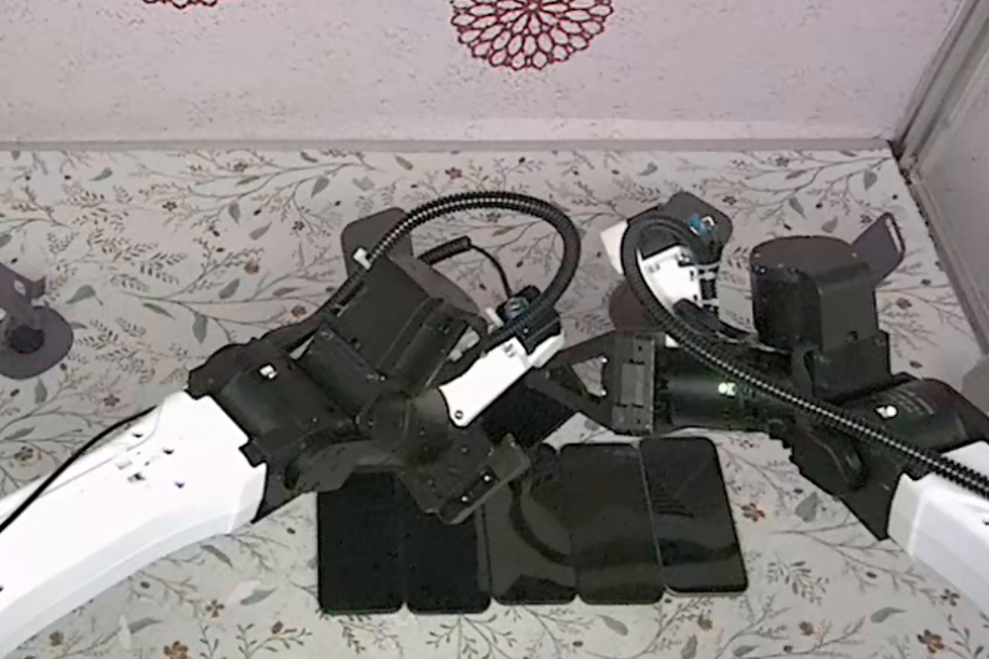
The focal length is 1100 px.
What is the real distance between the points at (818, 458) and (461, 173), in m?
0.673
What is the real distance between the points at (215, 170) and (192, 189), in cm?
3.6
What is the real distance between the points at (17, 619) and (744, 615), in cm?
65.1
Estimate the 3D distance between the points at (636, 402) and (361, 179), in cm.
59.0
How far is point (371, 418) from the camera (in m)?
0.621
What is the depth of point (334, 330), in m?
0.608
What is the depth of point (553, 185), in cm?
121.6
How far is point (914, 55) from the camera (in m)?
1.201
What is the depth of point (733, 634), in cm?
89.2
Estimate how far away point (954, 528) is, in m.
0.534
